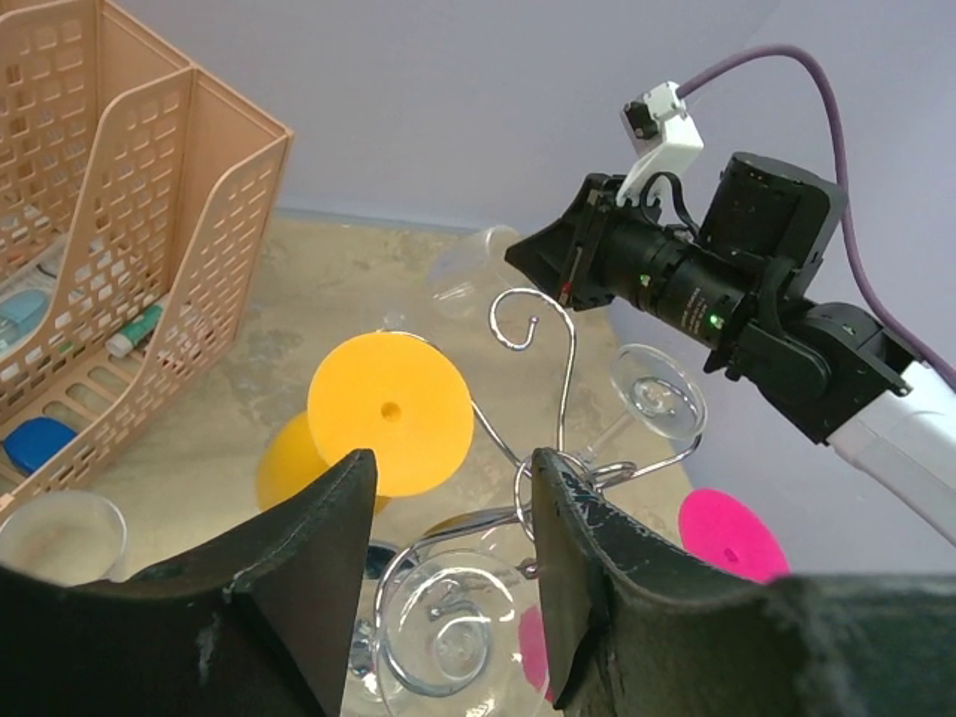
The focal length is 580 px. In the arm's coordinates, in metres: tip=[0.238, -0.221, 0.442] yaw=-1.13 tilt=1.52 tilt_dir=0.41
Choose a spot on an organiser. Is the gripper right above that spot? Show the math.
Organiser: pixel (138, 163)
Going straight down, the gripper lands at: (223, 706)
Gap right in the picture: about -0.169 m
Gap up in the picture: about 0.303 m
Picture right, in the arm's axes = (cos(yaw), sin(yaw)) = (cos(-1.13), sin(-1.13)) = (0.427, -0.904)
Picture up, in the arm's axes = (-sin(yaw), cos(yaw)) = (0.904, 0.427)
Move = gap right * picture right + gap up * picture up = -0.169 * (0.427, -0.904) + 0.303 * (0.904, 0.427) = (0.202, 0.282) m
New position = tip + move = (0.238, -0.221) + (0.202, 0.282) = (0.440, 0.061) m
Length of the move = sqrt(0.202^2 + 0.282^2) = 0.347 m
Lined up (within 0.02 m)? 0.347 >= 0.02, so no
